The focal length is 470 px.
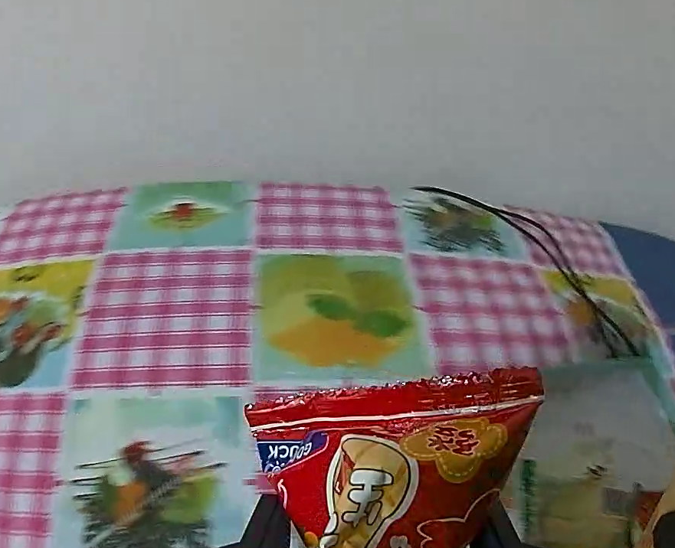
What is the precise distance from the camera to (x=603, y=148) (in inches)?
17.97

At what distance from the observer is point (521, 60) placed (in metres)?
0.393

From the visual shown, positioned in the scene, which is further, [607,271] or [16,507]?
[607,271]

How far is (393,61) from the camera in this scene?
389 mm

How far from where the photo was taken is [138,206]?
1.314 ft

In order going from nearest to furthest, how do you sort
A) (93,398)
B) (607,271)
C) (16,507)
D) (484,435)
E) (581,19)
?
(484,435) → (16,507) → (93,398) → (581,19) → (607,271)

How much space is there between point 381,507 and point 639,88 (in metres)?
0.521

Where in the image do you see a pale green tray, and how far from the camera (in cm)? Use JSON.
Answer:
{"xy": [601, 373], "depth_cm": 31.1}

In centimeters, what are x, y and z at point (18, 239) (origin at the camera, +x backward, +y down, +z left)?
(-36.0, -4.9, 29.0)

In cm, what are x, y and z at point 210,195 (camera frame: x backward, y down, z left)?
(-41.9, -7.5, 11.6)

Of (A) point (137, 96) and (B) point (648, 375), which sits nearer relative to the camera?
(B) point (648, 375)

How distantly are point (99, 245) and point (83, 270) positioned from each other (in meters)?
0.030

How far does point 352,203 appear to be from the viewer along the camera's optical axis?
434 millimetres

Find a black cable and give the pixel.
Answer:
(562,259)

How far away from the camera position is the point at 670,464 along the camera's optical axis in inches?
10.84

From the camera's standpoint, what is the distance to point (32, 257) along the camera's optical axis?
34.7 centimetres

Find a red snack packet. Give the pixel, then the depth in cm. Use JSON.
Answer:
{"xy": [401, 534], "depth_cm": 8.1}

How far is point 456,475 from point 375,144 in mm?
392

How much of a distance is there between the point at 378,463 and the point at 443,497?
0.048 feet

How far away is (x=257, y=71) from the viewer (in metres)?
0.381
